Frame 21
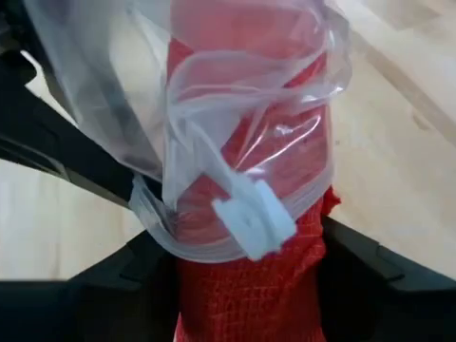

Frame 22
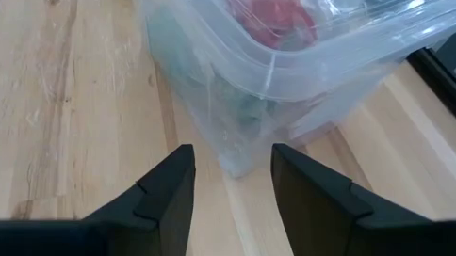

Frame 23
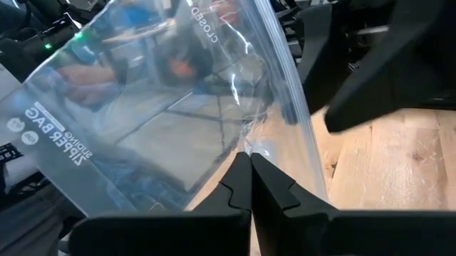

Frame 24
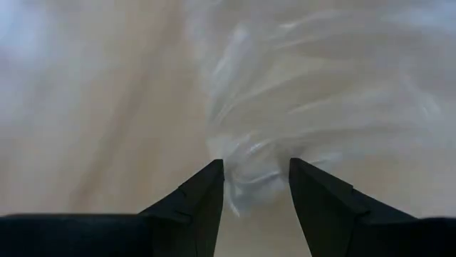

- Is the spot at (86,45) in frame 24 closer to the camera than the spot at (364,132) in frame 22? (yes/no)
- Yes
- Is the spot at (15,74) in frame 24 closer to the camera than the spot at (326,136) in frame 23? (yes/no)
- Yes
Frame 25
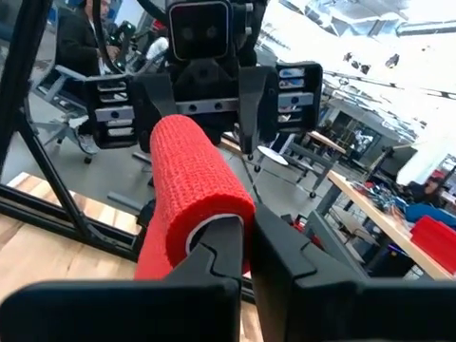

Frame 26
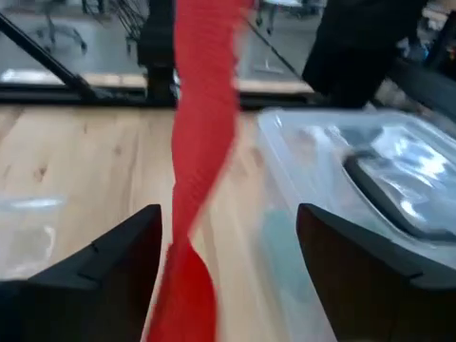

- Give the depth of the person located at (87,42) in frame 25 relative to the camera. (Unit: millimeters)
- About 2336 mm
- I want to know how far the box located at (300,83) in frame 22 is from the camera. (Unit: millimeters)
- About 162 mm
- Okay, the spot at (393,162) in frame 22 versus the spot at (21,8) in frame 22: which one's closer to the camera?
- The spot at (393,162) in frame 22
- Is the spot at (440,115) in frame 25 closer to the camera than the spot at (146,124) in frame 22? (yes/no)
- No
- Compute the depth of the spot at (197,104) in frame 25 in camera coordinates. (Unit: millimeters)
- About 241 mm
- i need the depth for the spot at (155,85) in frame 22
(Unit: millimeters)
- About 318 mm
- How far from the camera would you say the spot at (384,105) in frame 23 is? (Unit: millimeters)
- About 105 mm
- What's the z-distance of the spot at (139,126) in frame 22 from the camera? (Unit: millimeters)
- About 287 mm
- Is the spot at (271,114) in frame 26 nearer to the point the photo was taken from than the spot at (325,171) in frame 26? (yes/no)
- No
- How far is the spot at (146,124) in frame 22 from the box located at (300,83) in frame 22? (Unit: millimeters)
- About 173 mm
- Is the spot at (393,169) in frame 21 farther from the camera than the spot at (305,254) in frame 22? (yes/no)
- Yes
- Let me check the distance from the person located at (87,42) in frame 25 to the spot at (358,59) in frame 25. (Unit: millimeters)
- About 4238 mm
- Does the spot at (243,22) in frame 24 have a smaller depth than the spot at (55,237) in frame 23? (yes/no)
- Yes
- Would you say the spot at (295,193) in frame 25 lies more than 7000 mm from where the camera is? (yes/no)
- No
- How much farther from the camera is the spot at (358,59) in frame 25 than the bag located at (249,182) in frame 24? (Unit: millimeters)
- 4887 mm
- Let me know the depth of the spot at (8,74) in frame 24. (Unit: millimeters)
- About 151 mm
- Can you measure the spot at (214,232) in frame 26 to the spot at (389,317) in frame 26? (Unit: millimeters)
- About 329 mm
